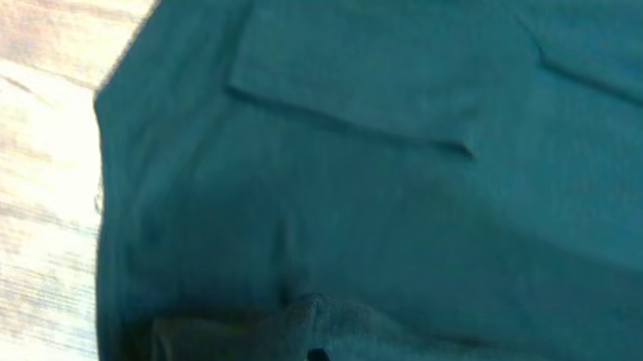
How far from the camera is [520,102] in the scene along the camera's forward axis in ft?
0.92

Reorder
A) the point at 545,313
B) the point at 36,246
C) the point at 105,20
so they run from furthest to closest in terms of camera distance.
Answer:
the point at 545,313 → the point at 105,20 → the point at 36,246

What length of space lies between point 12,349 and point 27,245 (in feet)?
0.17

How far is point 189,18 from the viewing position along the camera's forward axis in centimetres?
24.9

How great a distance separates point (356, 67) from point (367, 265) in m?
0.12

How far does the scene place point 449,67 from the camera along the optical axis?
27.5 cm

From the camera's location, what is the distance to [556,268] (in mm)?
271

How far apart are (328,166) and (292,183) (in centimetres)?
2.3

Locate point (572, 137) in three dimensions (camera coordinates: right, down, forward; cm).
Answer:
(15.8, -2.7, 28.6)

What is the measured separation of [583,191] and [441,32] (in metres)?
0.13

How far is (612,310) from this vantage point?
0.27m

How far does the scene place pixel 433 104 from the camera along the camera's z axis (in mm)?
269

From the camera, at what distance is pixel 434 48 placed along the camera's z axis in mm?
274

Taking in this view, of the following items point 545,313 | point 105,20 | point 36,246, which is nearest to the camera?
point 36,246

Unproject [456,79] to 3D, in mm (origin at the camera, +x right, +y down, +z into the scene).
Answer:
(82, -61, 274)

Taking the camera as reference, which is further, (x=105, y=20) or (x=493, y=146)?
(x=493, y=146)

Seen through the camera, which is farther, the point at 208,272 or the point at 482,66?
the point at 482,66

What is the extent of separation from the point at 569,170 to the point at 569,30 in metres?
0.09

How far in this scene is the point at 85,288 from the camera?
215 millimetres

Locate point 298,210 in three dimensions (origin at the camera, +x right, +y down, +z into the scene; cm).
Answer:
(-1.4, 1.7, 24.5)

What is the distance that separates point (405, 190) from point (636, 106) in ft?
0.55

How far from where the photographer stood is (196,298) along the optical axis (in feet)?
0.75
